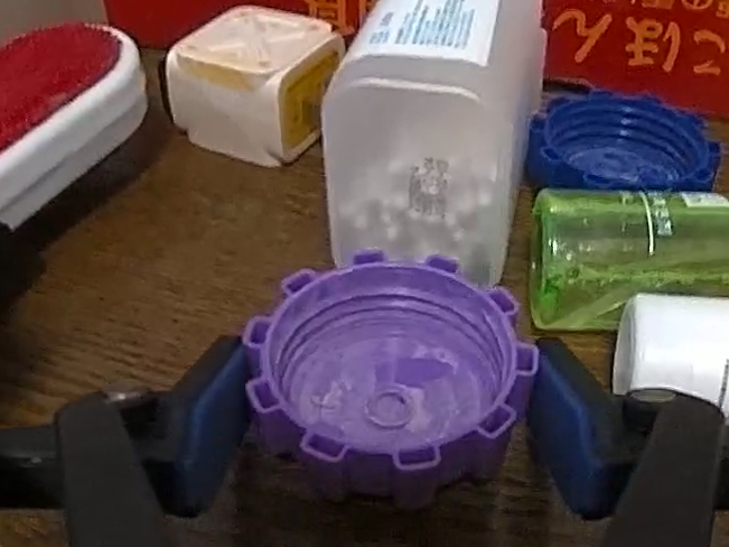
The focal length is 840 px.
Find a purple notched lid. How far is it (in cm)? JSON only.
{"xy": [390, 360], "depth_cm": 14.9}
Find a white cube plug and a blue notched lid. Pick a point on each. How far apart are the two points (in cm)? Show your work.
White cube plug: at (255, 77), depth ~ 23.5 cm
Blue notched lid: at (619, 139), depth ~ 22.9 cm
Gap in the image plane ~ 10.4 cm
Depth gap = 23.5 - 22.9 = 0.6 cm
Total distance = sqrt(gap in the image plane**2 + depth gap**2) = sqrt(10.4**2 + 0.6**2) = 10.4 cm
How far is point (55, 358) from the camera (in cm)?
18.5
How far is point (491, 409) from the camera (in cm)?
12.6
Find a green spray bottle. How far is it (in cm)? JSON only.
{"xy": [703, 248], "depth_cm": 17.2}
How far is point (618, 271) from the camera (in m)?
0.172
